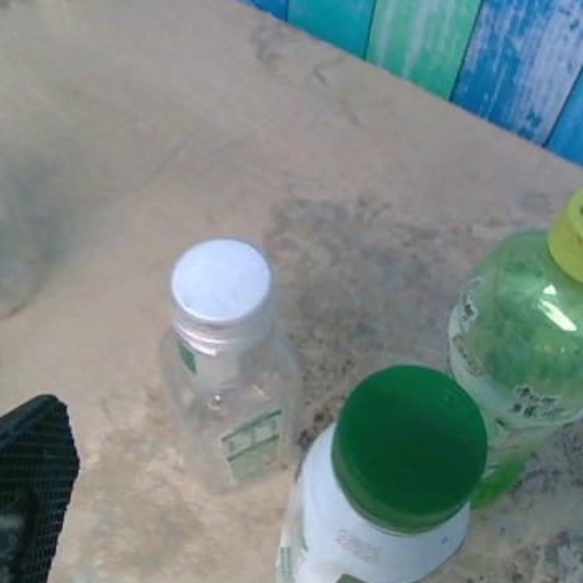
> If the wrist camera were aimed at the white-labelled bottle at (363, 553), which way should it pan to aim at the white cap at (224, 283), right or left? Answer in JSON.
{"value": "left"}
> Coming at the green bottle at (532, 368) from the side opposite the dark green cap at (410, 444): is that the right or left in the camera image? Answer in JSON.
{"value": "right"}
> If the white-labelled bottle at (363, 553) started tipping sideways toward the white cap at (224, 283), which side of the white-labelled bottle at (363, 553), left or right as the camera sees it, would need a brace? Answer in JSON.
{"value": "left"}
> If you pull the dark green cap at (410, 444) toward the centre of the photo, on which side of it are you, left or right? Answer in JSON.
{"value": "left"}
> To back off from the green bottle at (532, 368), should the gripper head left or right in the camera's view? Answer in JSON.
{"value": "left"}
